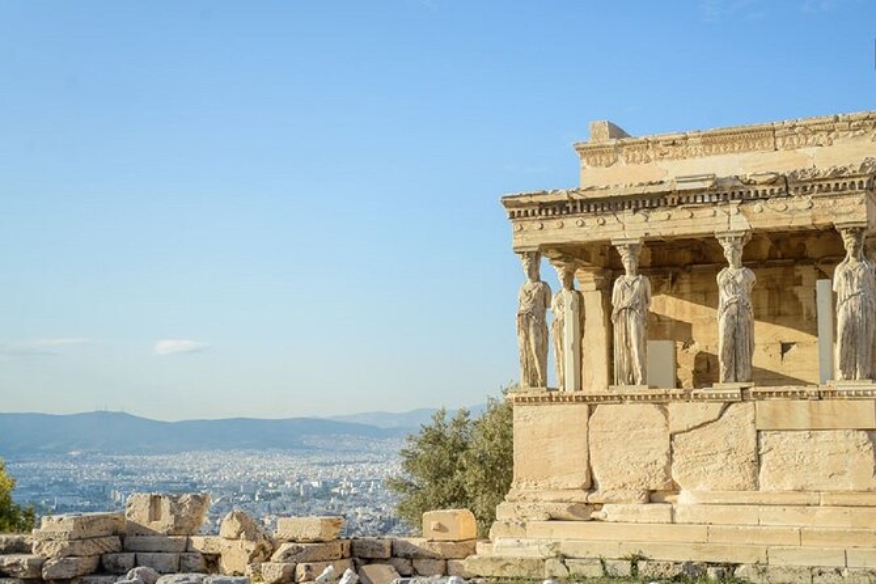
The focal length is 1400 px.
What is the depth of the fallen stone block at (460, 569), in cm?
1810.9
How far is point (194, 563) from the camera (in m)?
18.83
